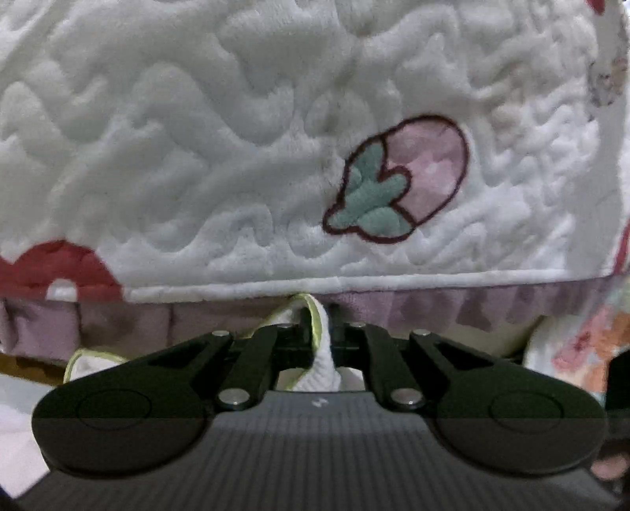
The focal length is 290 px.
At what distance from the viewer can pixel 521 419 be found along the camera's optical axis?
0.045 metres

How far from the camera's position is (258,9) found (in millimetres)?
93

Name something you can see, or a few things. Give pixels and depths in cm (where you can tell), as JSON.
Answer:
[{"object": "white garment", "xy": [321, 353]}, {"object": "quilted bedspread", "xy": [236, 137], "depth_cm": 12.6}]

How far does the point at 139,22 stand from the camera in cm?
7.9

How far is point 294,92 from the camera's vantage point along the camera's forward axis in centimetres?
12.1

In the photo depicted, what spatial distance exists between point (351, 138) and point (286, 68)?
49 mm

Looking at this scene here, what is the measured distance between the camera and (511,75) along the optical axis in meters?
0.141

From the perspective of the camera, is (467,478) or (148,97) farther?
(148,97)

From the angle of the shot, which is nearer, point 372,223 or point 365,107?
point 365,107

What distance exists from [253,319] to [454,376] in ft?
0.463

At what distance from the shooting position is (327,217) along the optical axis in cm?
16.3

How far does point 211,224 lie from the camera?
0.146 meters

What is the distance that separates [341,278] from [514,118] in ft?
0.534

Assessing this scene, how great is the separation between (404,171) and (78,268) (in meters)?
0.196

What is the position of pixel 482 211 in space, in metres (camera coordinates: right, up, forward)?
(0.116, 0.027, 0.186)

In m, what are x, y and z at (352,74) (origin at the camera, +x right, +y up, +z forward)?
(0.016, 0.082, 0.123)

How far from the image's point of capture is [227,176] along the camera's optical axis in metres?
0.135

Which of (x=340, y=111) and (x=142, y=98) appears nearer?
(x=142, y=98)
